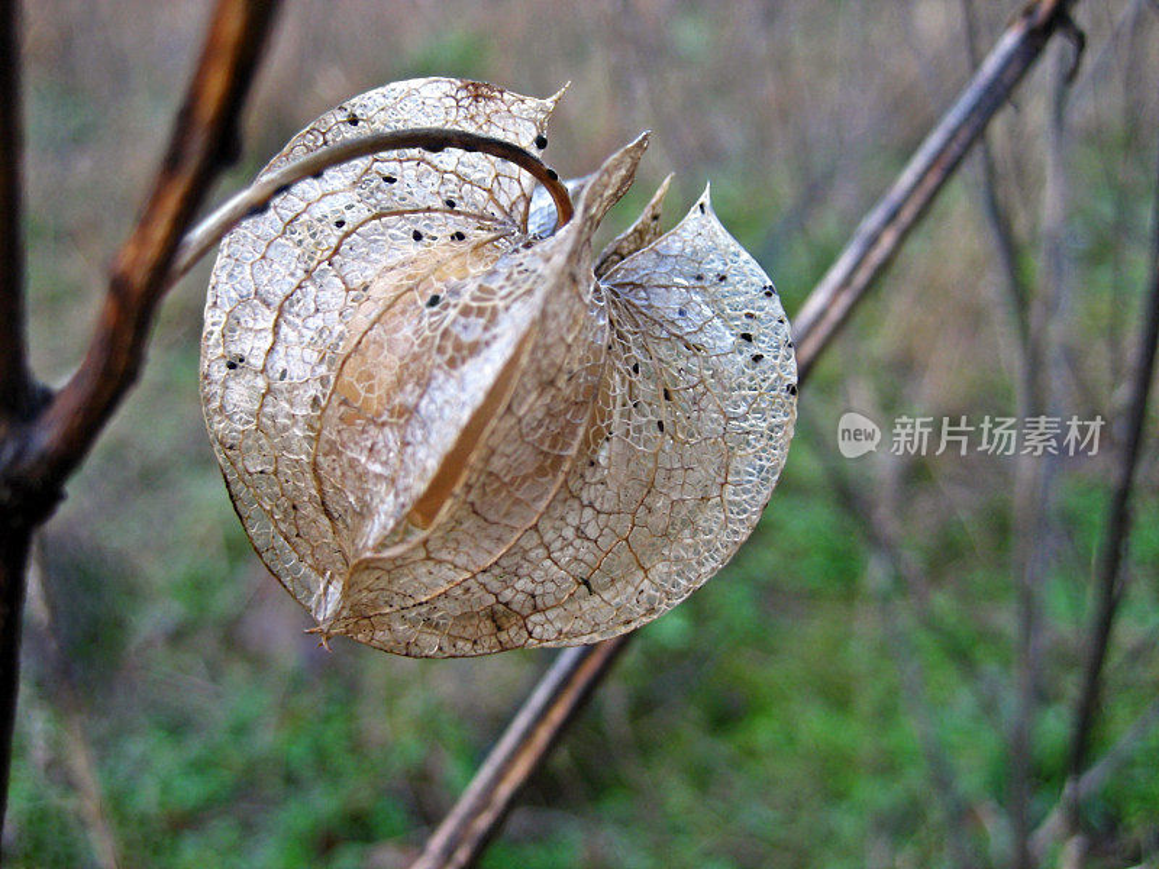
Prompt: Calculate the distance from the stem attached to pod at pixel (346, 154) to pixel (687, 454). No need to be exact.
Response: Roughly 3 cm

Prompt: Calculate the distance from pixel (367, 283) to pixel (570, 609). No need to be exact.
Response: Roughly 2 cm

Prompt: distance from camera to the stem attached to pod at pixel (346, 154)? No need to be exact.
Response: Roughly 6 cm

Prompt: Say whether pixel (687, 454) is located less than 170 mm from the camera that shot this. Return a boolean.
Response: True

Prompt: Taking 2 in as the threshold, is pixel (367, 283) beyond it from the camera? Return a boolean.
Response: True

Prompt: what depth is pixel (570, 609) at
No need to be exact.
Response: Roughly 8 cm

